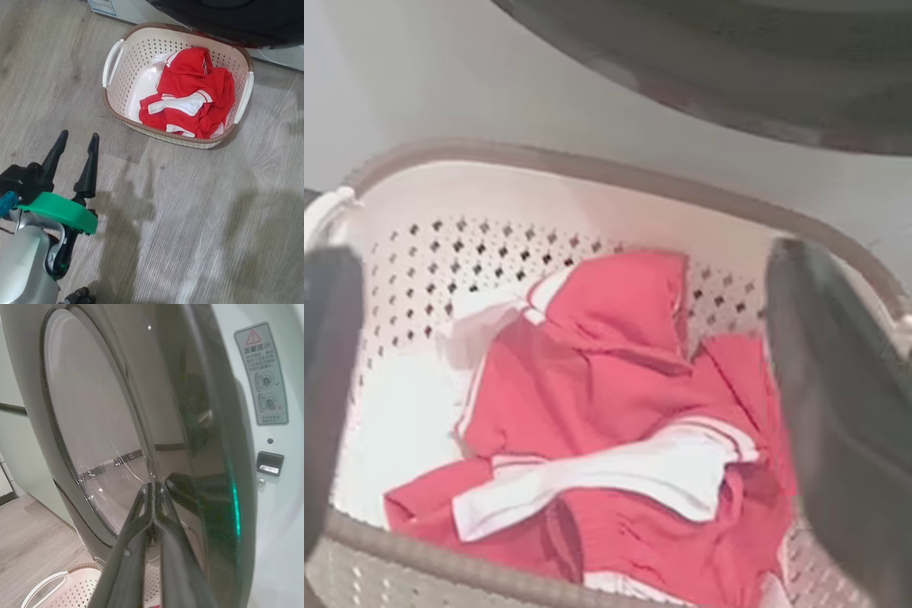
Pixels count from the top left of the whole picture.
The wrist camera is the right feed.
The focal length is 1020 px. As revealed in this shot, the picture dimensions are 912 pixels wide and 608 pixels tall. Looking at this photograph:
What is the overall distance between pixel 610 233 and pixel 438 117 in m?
0.129

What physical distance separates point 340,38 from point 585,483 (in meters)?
0.296

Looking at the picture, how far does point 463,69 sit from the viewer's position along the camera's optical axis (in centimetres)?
57.9

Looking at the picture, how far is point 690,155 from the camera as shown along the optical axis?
1.962 feet

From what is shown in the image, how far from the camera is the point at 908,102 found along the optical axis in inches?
17.95

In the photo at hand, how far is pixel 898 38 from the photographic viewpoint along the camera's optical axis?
18.37 inches

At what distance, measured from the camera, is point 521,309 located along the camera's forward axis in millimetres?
578

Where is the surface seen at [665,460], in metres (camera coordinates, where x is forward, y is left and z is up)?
(0.494, -0.028, -0.074)

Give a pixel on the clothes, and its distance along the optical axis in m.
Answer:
(605, 411), 0.563 m

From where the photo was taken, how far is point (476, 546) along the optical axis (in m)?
0.505

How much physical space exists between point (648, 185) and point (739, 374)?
119 mm

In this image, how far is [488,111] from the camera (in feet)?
1.962

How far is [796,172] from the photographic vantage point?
1.947 feet

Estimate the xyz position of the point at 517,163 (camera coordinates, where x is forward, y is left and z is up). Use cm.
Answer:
(56.1, 5.0, 7.9)

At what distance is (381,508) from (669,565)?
0.179 meters
